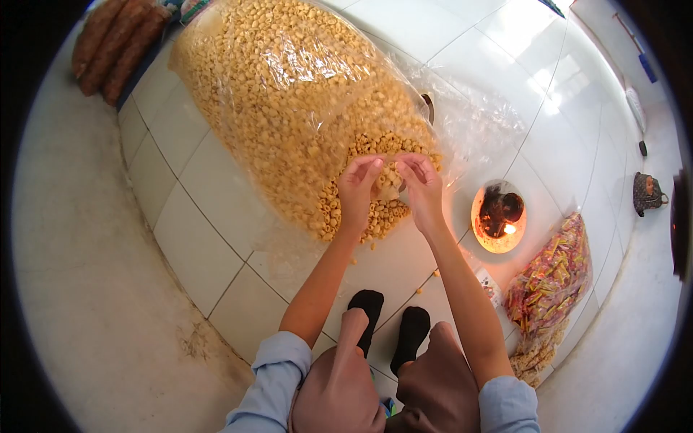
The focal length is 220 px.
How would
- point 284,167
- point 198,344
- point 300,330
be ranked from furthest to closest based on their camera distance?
point 198,344, point 284,167, point 300,330

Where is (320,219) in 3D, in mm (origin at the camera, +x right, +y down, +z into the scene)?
(-63, -11, 475)

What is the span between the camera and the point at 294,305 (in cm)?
31.0

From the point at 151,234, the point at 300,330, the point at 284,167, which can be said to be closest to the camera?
the point at 300,330

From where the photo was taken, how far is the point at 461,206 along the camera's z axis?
51.8cm

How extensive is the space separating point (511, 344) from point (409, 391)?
516mm

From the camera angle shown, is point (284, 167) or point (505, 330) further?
point (505, 330)

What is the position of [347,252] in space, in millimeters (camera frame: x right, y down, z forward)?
(-3, 42, 334)

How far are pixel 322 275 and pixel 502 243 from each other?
1.630 feet

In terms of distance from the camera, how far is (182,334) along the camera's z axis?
46.1 centimetres

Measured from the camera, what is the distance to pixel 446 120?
0.467 metres

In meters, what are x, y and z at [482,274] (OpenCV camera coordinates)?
(0.359, 0.134, 0.512)

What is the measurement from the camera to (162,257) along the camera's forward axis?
579mm

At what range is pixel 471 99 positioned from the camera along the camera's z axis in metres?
0.507

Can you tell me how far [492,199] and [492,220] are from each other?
0.059 m

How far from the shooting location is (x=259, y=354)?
25.6 cm

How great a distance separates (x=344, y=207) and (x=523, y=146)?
0.628 meters

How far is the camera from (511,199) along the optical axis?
1.449 ft

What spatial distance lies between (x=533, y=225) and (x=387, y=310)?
1.766ft

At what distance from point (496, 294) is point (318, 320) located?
50.6cm

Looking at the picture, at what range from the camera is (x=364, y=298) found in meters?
0.546

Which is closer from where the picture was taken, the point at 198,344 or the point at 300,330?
the point at 300,330

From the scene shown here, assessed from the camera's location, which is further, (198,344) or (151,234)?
(151,234)
